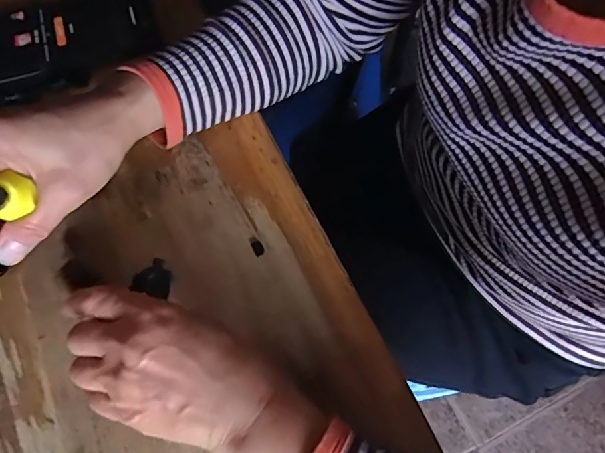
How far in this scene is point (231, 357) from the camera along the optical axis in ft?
0.797

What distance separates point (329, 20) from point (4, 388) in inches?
13.48

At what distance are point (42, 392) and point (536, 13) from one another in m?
0.338

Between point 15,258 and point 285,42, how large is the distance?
235 mm

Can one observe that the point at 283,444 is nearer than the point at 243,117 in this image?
Yes

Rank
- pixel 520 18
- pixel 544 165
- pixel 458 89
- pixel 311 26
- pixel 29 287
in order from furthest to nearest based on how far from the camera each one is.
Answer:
pixel 311 26
pixel 29 287
pixel 458 89
pixel 544 165
pixel 520 18

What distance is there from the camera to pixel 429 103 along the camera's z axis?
268mm

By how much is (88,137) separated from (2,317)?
0.493ft

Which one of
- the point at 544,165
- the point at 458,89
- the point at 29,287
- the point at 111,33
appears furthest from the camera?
the point at 111,33

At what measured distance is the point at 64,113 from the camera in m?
0.255

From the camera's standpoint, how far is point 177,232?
1.077ft

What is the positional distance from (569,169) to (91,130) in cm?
24.9

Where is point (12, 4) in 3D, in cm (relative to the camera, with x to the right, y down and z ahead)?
(-26.2, -20.0, 40.8)

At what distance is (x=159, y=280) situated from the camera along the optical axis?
0.900 feet

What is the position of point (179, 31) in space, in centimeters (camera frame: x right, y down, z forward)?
(-11.0, -17.5, 40.4)

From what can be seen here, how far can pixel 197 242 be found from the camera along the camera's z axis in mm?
326

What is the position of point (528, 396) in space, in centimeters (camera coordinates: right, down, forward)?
(20.7, 15.6, 41.4)

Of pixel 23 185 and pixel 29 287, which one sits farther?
pixel 29 287

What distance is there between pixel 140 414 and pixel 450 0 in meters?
0.267

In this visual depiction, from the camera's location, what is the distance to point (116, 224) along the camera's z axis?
12.73 inches

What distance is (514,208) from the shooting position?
0.233 metres

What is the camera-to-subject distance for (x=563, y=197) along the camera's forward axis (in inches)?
8.14

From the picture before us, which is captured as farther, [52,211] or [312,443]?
[52,211]
